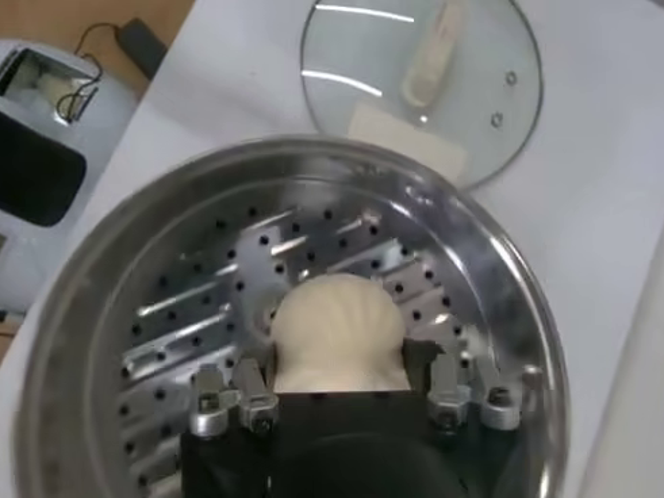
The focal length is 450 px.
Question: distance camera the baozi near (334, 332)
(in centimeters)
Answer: 23.0

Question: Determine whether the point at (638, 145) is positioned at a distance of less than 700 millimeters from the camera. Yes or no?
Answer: yes

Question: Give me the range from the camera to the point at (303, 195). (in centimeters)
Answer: 31.1

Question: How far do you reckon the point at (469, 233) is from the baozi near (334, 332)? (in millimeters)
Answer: 115

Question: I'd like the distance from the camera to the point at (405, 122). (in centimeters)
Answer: 50.2

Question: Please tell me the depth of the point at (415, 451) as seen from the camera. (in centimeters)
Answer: 12.5

